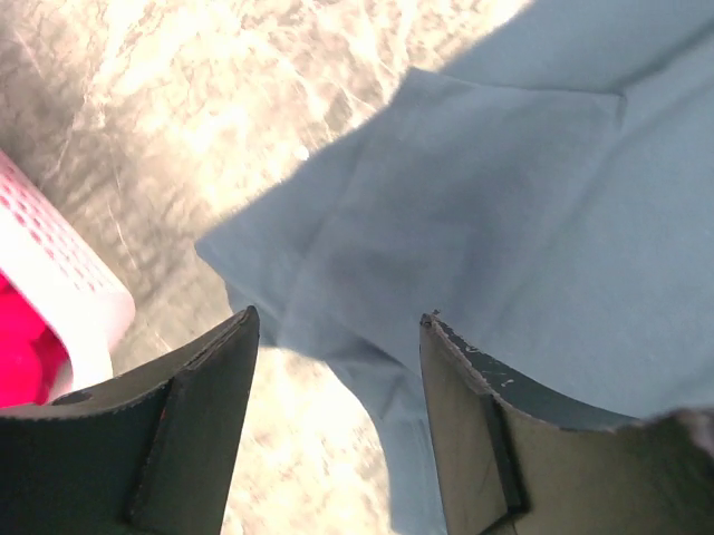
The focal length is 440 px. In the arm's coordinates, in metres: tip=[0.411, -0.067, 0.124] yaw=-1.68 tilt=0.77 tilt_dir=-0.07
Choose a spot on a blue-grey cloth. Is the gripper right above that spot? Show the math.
Blue-grey cloth: at (527, 194)
Spot straight below the gripper: (354, 278)
Offset right in the image ~ 0.099 m
Offset up in the image ~ 0.050 m
Image right, in the arm's axes = (cos(yaw), sin(yaw)) = (cos(-1.68), sin(-1.68)) = (-0.109, -0.994)
Image up, in the arm's axes = (-sin(yaw), cos(yaw)) = (0.994, -0.109)
Move = offset right * image right + offset up * image up = 0.099 * (-0.109, -0.994) + 0.050 * (0.994, -0.109) = (0.039, -0.104) m
New position = tip + move = (0.411, -0.067) + (0.039, -0.104) = (0.450, -0.171) m
Length of the move = sqrt(0.039**2 + (-0.104)**2) = 0.111 m
Lined up (within 0.02 m)? 0.111 >= 0.02, so no
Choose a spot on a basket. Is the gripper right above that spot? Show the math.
Basket: at (48, 262)
Spot straight below the gripper: (354, 278)
Offset right in the image ~ -0.114 m
Offset up in the image ~ 0.018 m
Image right, in the arm's axes = (cos(yaw), sin(yaw)) = (cos(-1.68), sin(-1.68)) = (-0.109, -0.994)
Image up, in the arm's axes = (-sin(yaw), cos(yaw)) = (0.994, -0.109)
Move = offset right * image right + offset up * image up = -0.114 * (-0.109, -0.994) + 0.018 * (0.994, -0.109) = (0.030, 0.111) m
New position = tip + move = (0.411, -0.067) + (0.030, 0.111) = (0.441, 0.044) m
Length of the move = sqrt(0.030**2 + 0.111**2) = 0.115 m
Lined up (within 0.02 m)? 0.115 >= 0.02, so no
